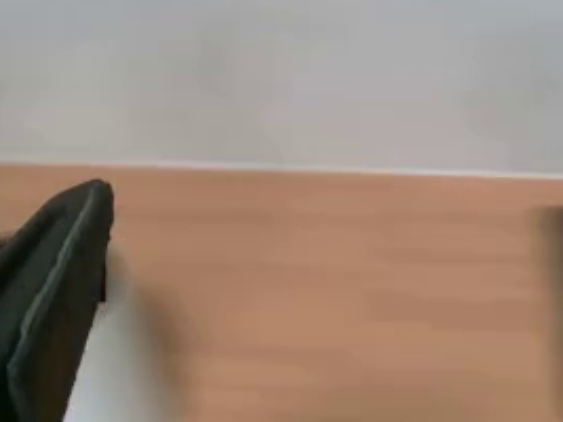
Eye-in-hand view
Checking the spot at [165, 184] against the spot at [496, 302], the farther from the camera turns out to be the spot at [165, 184].
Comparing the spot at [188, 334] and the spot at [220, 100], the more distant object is the spot at [220, 100].
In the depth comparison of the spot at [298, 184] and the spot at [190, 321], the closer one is the spot at [190, 321].
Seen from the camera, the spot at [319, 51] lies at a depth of 84.5 cm.
